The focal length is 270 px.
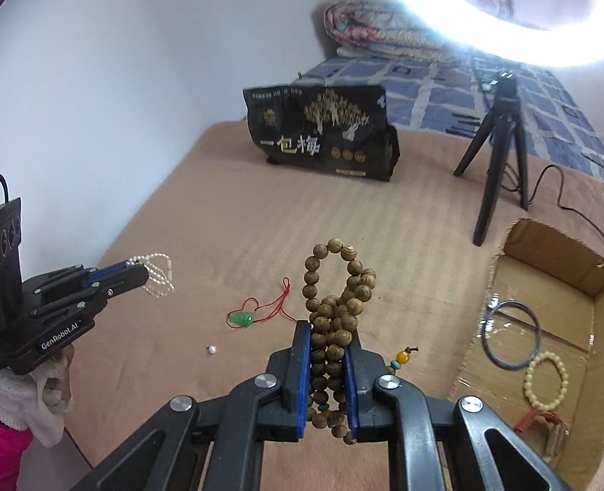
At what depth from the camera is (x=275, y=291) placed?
315 millimetres

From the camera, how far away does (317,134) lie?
0.39 metres

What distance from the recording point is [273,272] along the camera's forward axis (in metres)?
0.33

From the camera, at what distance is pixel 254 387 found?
74 millimetres

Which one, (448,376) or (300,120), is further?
(300,120)

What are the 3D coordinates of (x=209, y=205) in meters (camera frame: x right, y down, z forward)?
(-0.160, -0.070, 0.450)

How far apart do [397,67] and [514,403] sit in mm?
945

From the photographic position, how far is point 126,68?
14.84 inches

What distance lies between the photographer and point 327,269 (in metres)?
0.32

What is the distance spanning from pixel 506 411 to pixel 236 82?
0.85m

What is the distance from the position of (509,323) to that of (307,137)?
367 mm

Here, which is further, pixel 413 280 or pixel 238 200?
pixel 238 200

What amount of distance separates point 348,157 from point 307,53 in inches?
29.87

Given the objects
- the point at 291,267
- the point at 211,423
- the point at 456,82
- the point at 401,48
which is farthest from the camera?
the point at 401,48

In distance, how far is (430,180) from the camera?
0.37 meters

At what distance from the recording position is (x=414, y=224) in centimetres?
32.5

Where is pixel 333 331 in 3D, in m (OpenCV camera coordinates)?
(0.012, 0.033, 0.103)

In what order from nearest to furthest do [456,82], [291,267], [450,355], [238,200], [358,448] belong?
[358,448], [450,355], [291,267], [238,200], [456,82]

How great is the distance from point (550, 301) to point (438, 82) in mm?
692

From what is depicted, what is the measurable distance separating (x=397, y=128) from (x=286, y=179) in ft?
0.83

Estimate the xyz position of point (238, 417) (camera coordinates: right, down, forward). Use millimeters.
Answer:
(-17, 44, 60)

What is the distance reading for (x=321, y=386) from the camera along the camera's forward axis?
0.10 metres

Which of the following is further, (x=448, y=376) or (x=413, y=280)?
(x=413, y=280)
